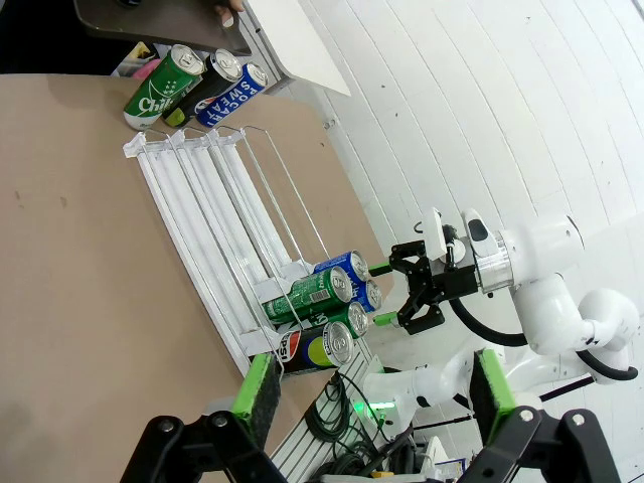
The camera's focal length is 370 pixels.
[request] I'm wondering how far the surface at (x=173, y=308) is from the surface at (x=496, y=51). [centimeters]
[reply] 177.0
[request] I'm trying to figure out how much farther back the surface at (x=173, y=308) is than the surface at (x=30, y=233). Any idea? [centimeters]
[reply] 12.8
[request] what is distance of the surface at (x=496, y=51) to the camera
[centimeters]
[reply] 144.5
[request] Is the surface at (x=272, y=435) in front of the surface at (x=520, y=422), as seen from the camera? True or false?
[reply] False.
